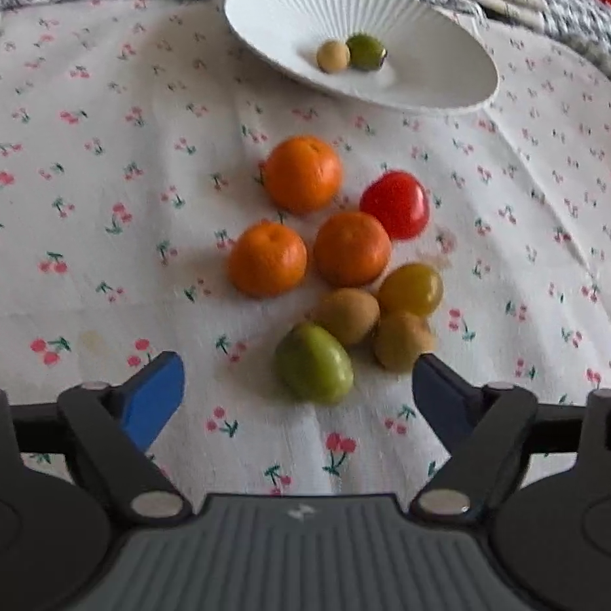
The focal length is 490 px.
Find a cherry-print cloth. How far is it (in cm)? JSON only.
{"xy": [17, 200], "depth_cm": 23.1}
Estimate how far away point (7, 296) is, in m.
0.198
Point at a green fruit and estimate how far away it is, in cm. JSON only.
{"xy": [312, 363], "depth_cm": 18.8}
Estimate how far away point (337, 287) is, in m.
0.238
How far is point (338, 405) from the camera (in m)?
0.200
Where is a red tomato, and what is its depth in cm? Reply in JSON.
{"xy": [395, 198], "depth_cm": 25.5}
